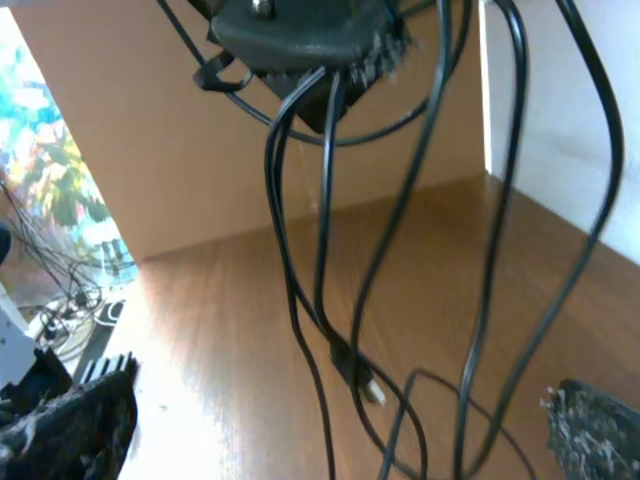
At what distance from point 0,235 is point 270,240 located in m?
1.418

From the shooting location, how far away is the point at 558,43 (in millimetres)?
659

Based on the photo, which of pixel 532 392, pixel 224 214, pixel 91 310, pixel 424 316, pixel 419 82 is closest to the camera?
pixel 532 392

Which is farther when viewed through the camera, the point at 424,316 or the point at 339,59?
the point at 424,316

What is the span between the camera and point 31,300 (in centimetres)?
249.4

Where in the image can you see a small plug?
(362, 384)

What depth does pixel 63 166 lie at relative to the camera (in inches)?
92.38

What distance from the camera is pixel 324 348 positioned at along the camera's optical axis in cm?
58.4

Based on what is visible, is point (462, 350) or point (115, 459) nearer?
point (115, 459)

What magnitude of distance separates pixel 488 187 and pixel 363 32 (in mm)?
867

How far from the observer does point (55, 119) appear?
7.378 ft

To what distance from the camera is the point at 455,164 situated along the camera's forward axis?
0.981 meters

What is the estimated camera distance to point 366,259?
0.765m

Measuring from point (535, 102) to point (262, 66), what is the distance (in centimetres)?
73.4

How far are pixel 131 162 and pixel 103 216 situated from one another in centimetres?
182.9

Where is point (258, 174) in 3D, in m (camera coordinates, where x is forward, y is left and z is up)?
(0.913, 0.128, 0.137)

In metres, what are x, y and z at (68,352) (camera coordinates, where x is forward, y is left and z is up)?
(2.138, 1.198, -0.539)

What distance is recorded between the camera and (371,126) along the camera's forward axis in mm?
908
